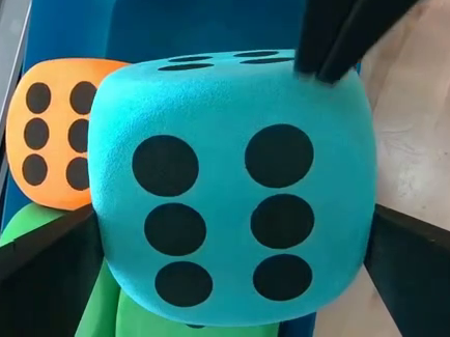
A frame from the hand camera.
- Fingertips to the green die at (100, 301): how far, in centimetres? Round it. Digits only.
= 10
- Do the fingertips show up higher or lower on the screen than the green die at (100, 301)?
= Higher
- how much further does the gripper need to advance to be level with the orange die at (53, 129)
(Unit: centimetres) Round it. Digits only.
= 7
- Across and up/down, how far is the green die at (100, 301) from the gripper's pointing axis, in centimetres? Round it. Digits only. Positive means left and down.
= [6, 7]
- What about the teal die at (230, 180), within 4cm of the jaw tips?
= Yes
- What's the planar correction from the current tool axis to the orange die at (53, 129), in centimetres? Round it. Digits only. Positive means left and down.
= [9, -1]
